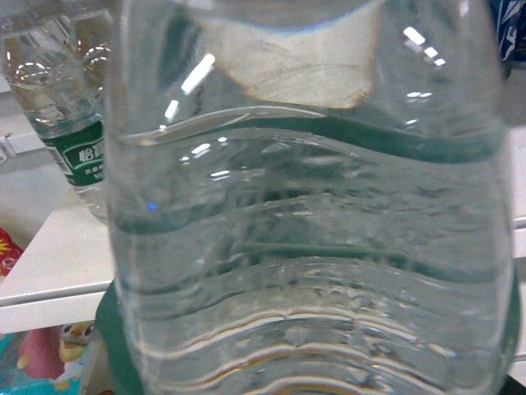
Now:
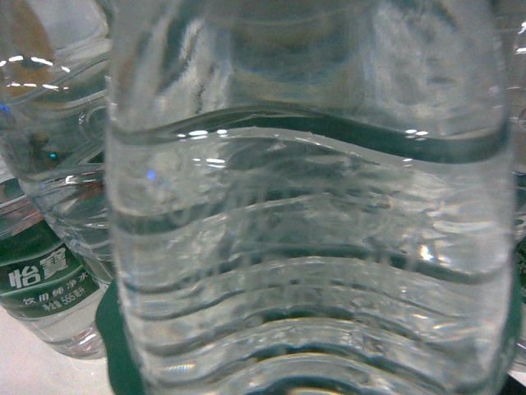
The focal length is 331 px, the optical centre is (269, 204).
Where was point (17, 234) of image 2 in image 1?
[83, 130]
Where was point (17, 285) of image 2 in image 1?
[83, 160]
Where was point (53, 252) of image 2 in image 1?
[98, 142]
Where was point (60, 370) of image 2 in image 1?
[102, 234]
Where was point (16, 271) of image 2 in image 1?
[82, 151]
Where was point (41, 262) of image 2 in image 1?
[93, 147]
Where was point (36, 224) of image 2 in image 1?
[90, 125]
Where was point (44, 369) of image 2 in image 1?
[92, 236]
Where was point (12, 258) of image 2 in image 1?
[80, 144]
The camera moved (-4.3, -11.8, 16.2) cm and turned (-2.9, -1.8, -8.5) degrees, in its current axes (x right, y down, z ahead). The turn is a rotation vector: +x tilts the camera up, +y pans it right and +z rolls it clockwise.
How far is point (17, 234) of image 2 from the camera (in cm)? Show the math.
Same point in image 1: (83, 130)
Lens distortion: small
Without the rotation = (83, 130) rotated by (2.9, 1.8, 8.5) degrees = (108, 88)
Disparity in y = 88 - 234 = -146 px
Pixels from centre = 88 - 204 = -116 px
Depth = (focal length * move down - pixels from centre * move ahead) / disparity = (331 * (-11.8) - (-116) * 16.2) / (-146) = (-3905.8 - (-1879.2)) / (-146) = -2026.6 / (-146) = 13.9 cm
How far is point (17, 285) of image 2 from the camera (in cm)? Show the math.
Same point in image 1: (83, 160)
Lens distortion: small
Without the rotation = (83, 160) rotated by (2.9, 1.8, 8.5) degrees = (104, 118)
Disparity in y = 118 - 285 = -167 px
Pixels from centre = 118 - 204 = -86 px
Depth = (focal length * move down - pixels from centre * move ahead) / disparity = (331 * (-11.8) - (-86) * 16.2) / (-167) = (-3905.8 - (-1393.2)) / (-167) = -2512.6 / (-167) = 15.0 cm
